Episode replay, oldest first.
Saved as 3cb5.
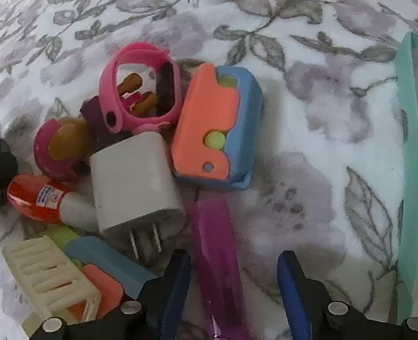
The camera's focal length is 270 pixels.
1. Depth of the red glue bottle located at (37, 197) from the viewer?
13.6 centimeters, roughly.
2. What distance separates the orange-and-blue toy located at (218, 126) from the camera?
The camera is 13.3 centimeters from the orange-and-blue toy located at (218, 126).
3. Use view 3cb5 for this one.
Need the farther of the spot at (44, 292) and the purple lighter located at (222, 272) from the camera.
It would be the purple lighter located at (222, 272).
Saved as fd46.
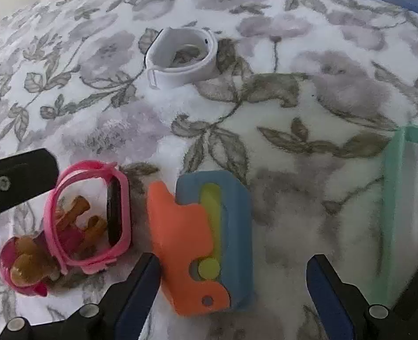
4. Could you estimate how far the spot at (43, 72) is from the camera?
Estimated at 24.8 centimeters.
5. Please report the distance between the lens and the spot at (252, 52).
The spot at (252, 52) sits about 19.5 centimeters away.
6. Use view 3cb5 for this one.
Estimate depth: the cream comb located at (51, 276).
I'd say 9.9 centimeters.
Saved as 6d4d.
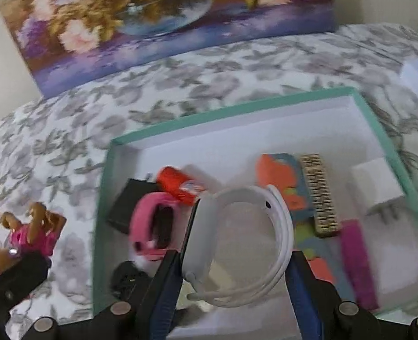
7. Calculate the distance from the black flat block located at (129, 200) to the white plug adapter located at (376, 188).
I'd say 22.4 centimeters.
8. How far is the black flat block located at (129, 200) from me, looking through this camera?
The depth is 25.1 centimeters.
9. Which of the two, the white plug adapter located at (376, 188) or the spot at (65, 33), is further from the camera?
The spot at (65, 33), it's more distant.
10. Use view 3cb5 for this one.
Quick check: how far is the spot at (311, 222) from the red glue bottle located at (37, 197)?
Around 15.3 centimeters.
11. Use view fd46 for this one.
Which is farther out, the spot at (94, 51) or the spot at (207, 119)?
The spot at (94, 51) is the more distant one.
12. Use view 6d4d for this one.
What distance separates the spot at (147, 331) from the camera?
6.8 centimeters.
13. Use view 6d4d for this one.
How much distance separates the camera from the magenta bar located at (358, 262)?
18.3 centimeters or so.
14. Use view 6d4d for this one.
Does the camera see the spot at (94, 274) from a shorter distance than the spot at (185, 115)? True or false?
true
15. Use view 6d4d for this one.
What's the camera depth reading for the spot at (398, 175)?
20.7 centimeters from the camera.
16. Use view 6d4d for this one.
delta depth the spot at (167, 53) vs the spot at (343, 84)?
13.8 centimeters.
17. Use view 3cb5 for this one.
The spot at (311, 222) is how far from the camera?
12.7 centimeters or so.
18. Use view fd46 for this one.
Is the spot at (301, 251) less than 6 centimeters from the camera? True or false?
false
